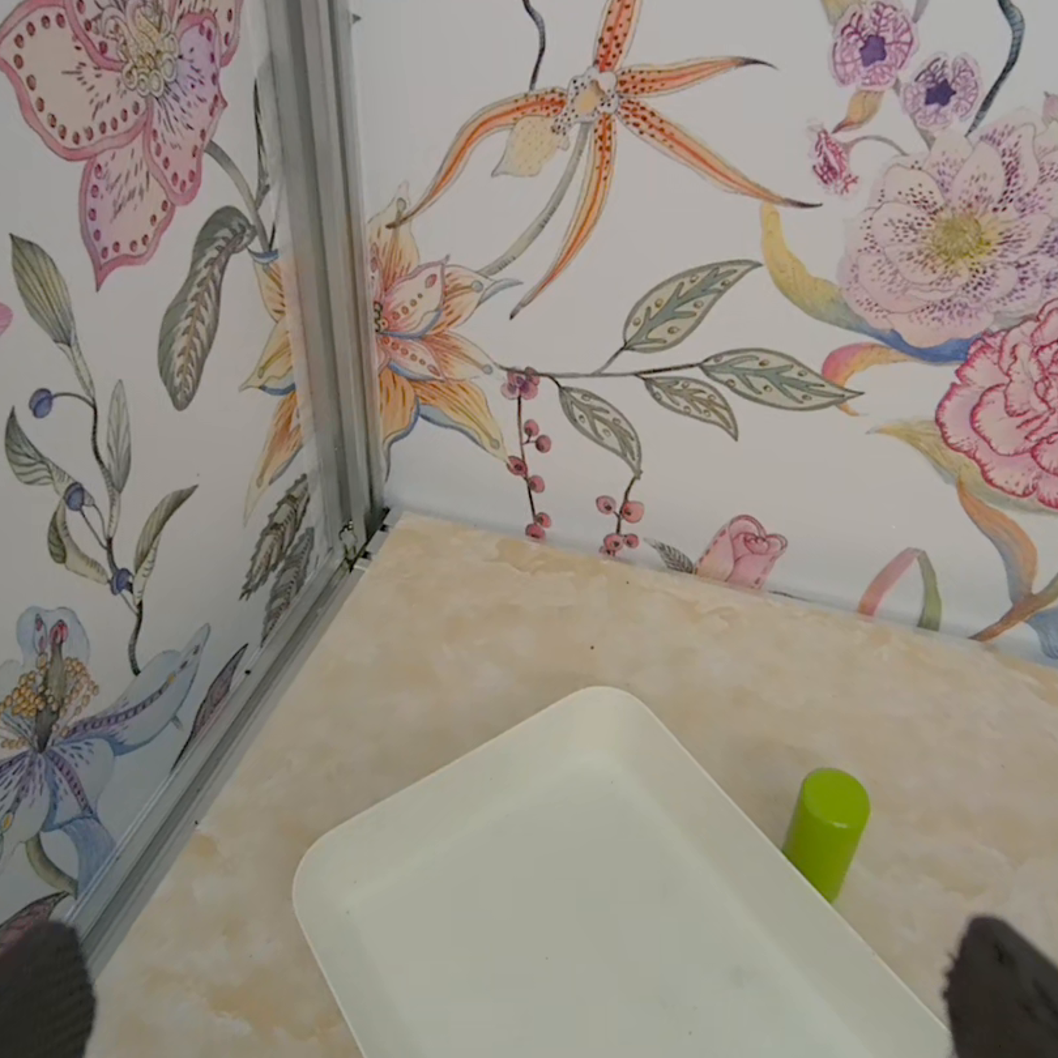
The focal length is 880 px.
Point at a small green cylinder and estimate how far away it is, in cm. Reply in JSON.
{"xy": [835, 806], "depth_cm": 38.4}
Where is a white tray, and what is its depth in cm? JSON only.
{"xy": [652, 1057], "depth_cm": 35.6}
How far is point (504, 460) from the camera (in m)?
0.613
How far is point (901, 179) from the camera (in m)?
0.446
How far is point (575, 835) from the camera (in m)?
0.433
